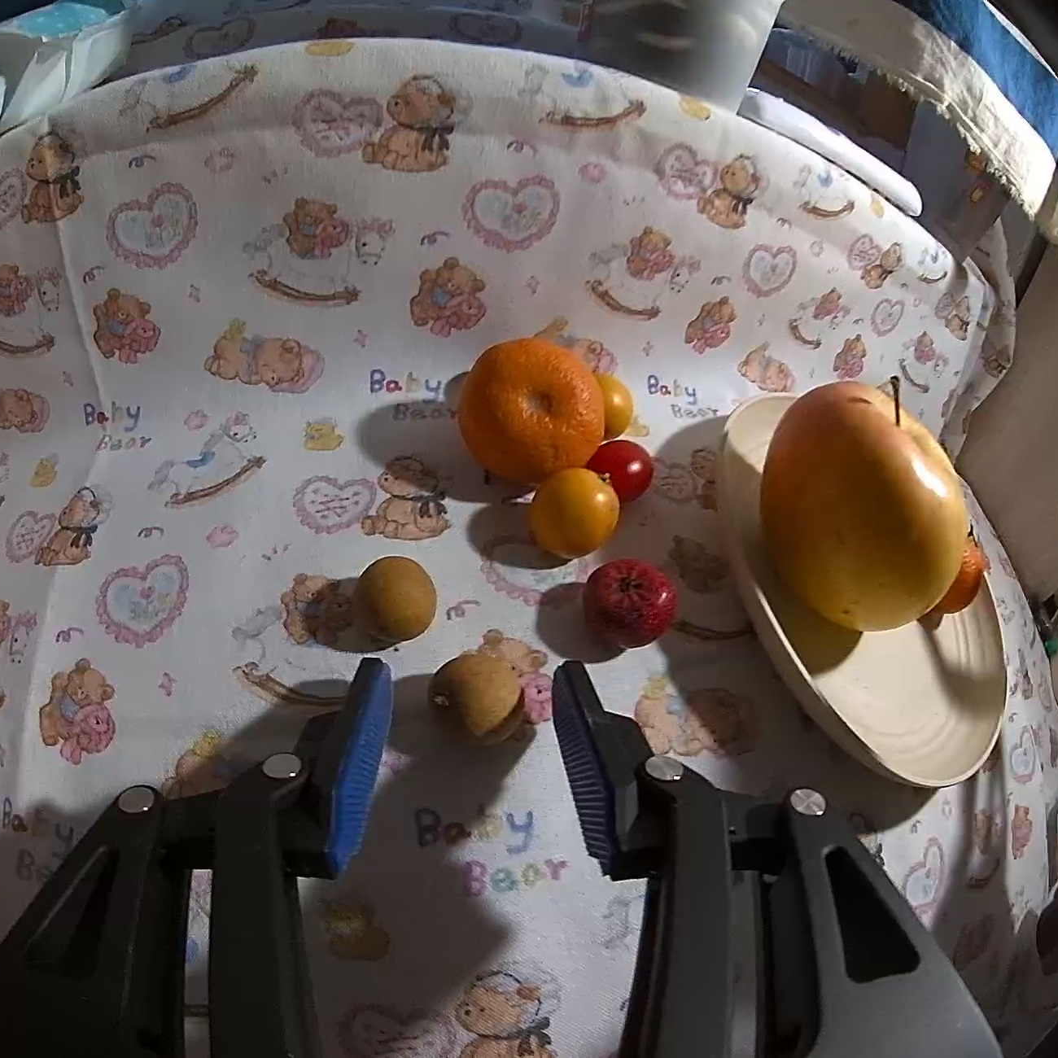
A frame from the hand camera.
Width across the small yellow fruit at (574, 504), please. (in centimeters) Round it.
About 3cm.
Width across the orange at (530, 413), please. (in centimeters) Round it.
About 5cm.
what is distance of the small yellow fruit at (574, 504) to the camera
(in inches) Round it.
It's about 6in away.
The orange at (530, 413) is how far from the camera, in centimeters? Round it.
15cm, roughly.
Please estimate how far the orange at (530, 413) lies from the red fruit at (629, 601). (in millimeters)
Just about 65mm.
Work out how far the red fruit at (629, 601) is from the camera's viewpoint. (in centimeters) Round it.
Maybe 14cm.
